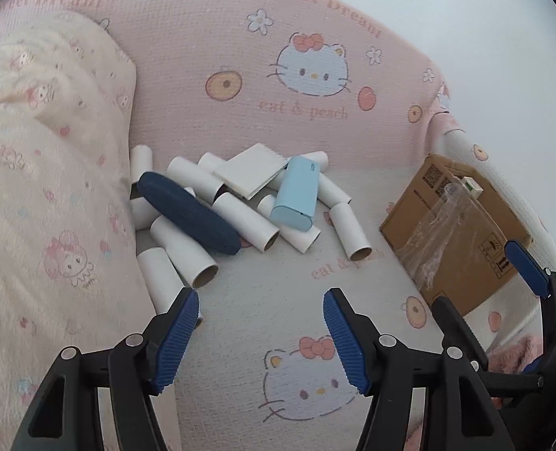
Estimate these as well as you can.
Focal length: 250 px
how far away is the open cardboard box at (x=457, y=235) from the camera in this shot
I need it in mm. 311 mm
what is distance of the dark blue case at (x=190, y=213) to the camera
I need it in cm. 27.6 cm
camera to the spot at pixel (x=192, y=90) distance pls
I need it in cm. 38.9 cm
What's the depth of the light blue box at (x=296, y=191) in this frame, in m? 0.366 m
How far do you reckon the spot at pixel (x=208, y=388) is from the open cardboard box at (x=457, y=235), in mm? 402 mm
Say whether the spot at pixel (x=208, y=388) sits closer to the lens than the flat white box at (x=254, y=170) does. Yes
